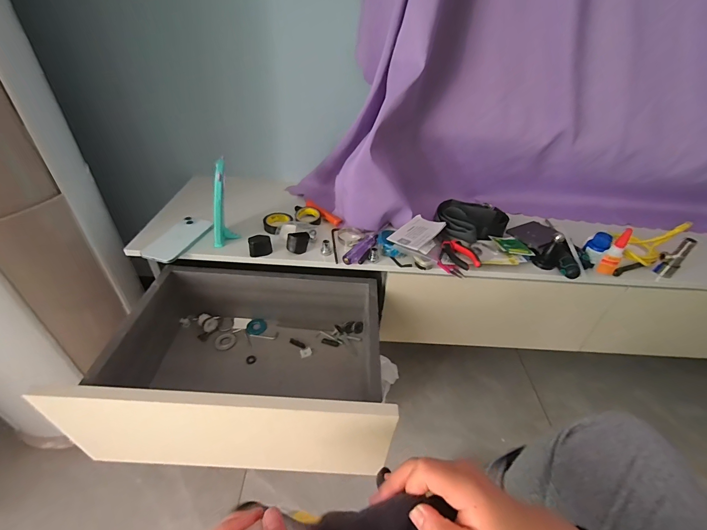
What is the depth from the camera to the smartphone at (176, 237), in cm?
66.5
